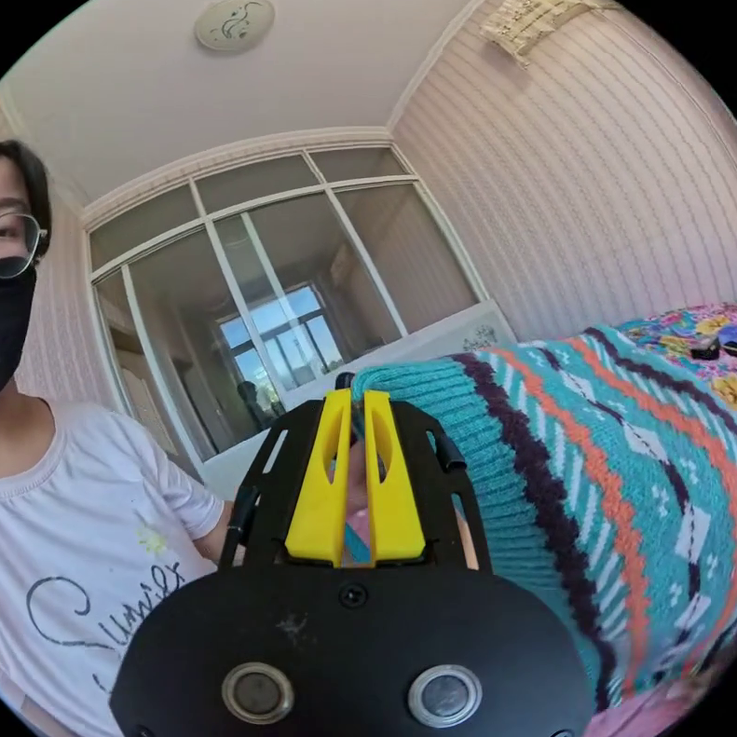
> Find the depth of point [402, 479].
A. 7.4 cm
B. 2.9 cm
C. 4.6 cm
A. 7.4 cm
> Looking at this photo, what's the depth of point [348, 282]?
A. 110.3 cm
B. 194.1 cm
B. 194.1 cm
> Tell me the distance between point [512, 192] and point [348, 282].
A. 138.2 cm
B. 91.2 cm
A. 138.2 cm
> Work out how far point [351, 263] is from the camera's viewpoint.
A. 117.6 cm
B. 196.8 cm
B. 196.8 cm
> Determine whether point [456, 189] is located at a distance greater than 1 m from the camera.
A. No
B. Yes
B. Yes
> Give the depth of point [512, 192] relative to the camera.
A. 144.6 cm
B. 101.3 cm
A. 144.6 cm
